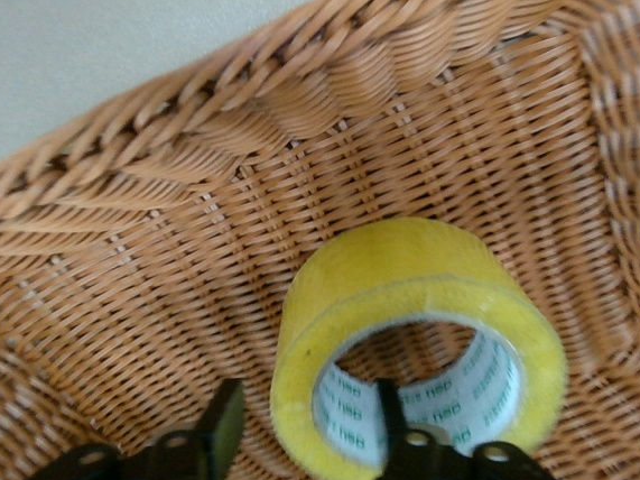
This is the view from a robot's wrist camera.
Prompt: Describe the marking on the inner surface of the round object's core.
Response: The pale inner core has green lettering printed repeatedly around it.

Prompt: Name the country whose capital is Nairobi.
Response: Kenya

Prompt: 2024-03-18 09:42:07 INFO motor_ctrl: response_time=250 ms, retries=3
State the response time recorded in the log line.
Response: 250 ms

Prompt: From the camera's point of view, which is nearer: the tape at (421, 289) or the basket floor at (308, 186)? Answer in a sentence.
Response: Comparing how far the tape at (421, 289) and the basket floor at (308, 186) are from the camera, the nearer is the tape.

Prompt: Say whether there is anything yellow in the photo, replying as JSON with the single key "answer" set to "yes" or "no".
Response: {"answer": "yes"}

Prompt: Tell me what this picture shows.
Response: A roll of yellow tape sits in a brown woven basket, with the dark fingers of a gripper at the bottom edge.

